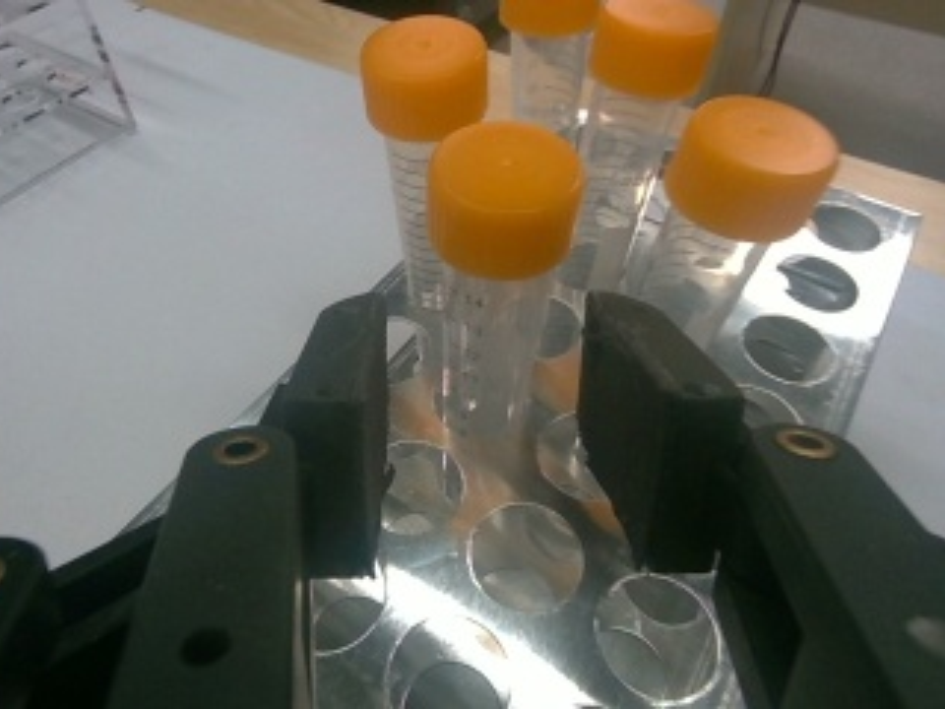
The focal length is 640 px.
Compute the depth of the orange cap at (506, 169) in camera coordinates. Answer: Roughly 81 mm from the viewpoint.
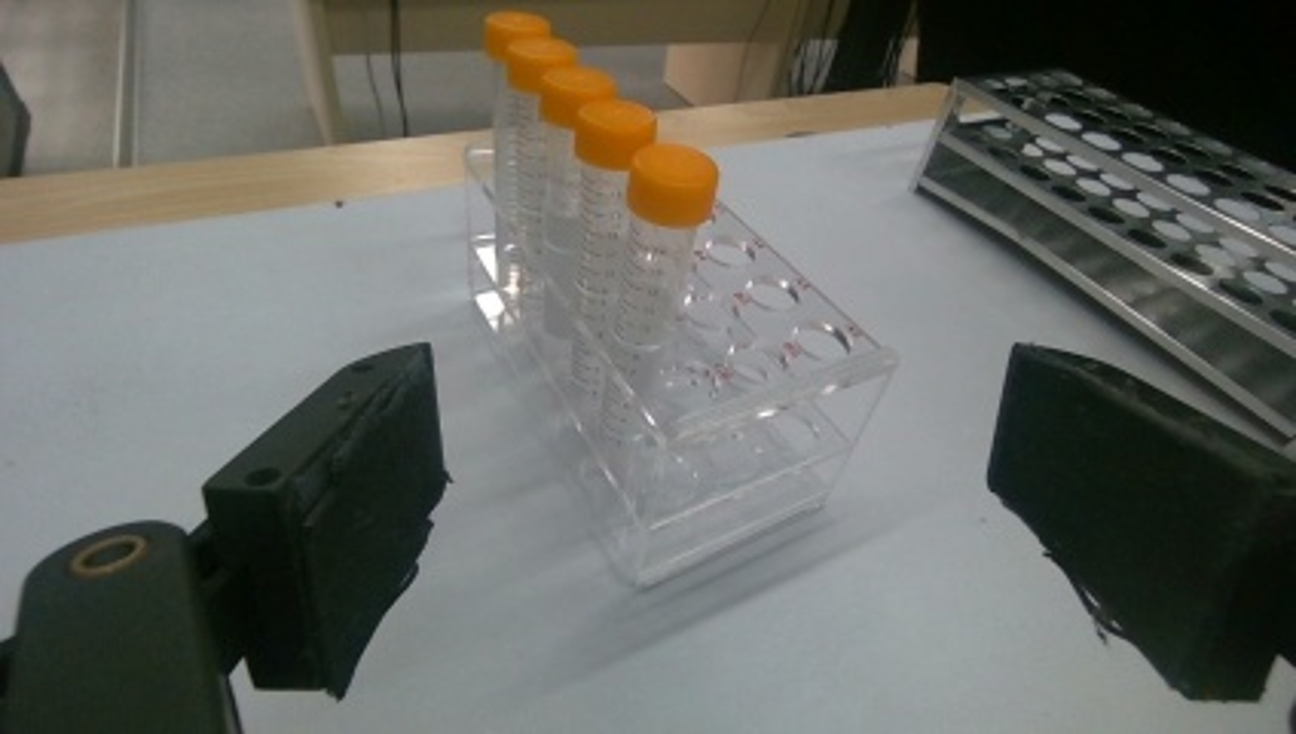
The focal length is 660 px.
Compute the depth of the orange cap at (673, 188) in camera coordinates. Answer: Roughly 148 mm from the viewpoint.
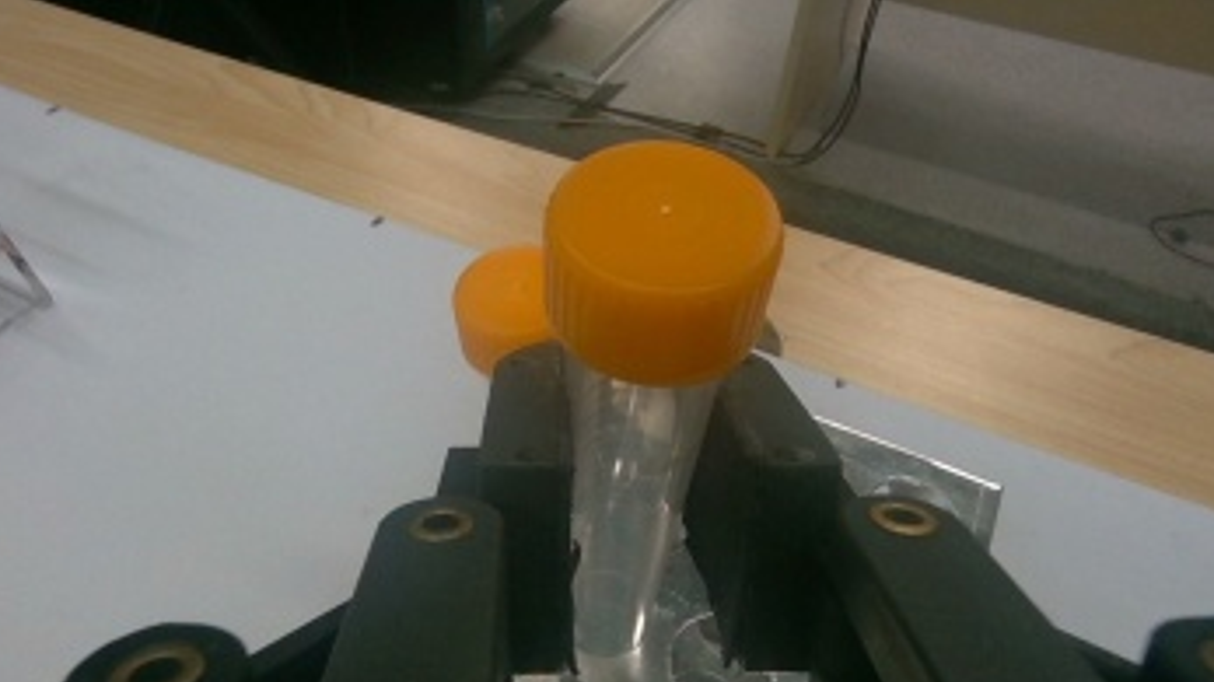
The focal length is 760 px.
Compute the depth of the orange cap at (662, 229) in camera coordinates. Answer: Roughly 59 mm from the viewpoint.
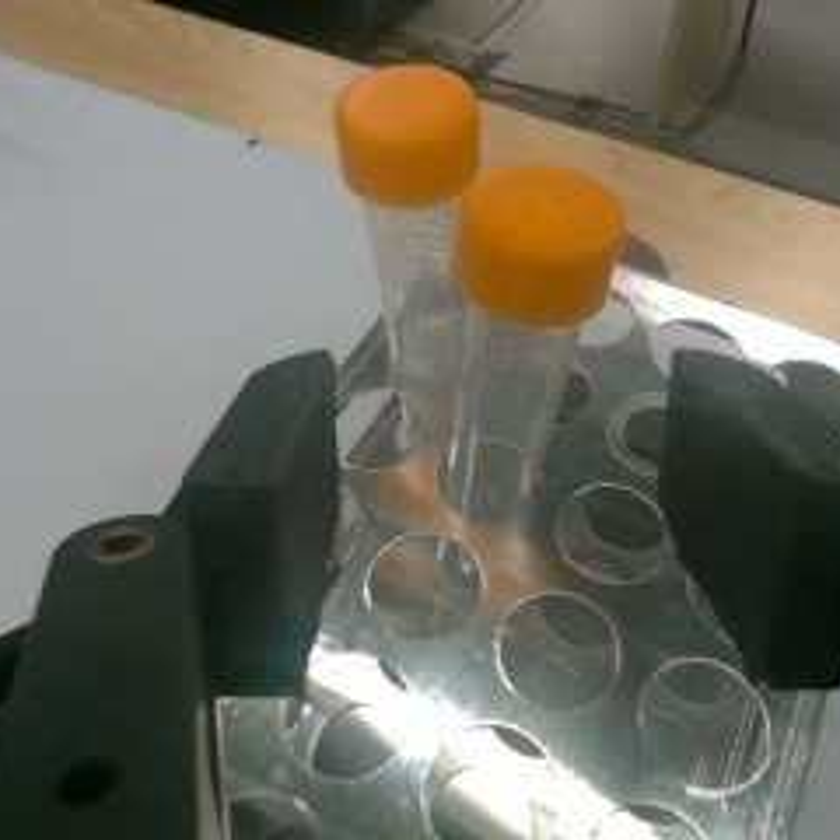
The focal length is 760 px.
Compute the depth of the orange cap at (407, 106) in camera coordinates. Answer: Roughly 109 mm from the viewpoint.
